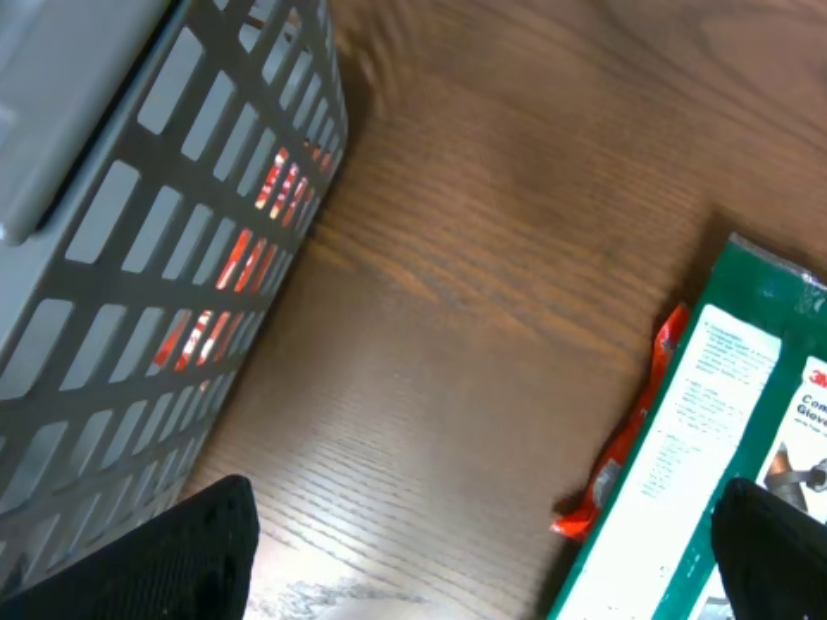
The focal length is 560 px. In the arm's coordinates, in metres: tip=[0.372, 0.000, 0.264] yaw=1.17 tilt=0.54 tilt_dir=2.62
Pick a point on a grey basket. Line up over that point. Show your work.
Grey basket: at (118, 259)
Going straight down, the gripper lands at: (449, 396)
Gap right in the picture ≈ -0.091 m
Gap up in the picture ≈ 0.051 m
Picture right, in the arm's axes = (cos(yaw), sin(yaw)) = (cos(1.17), sin(1.17)) = (0.390, 0.921)
Picture up, in the arm's axes = (-sin(yaw), cos(yaw)) = (-0.921, 0.390)
Move = gap right * picture right + gap up * picture up = -0.091 * (0.390, 0.921) + 0.051 * (-0.921, 0.390) = (-0.082, -0.064) m
New position = tip + move = (0.372, 0.000) + (-0.082, -0.064) = (0.290, -0.064) m
Distance to move = sqrt((-0.082)^2 + (-0.064)^2) = 0.104 m
Already lined up (within 0.02 m)? 0.104 >= 0.02, so no
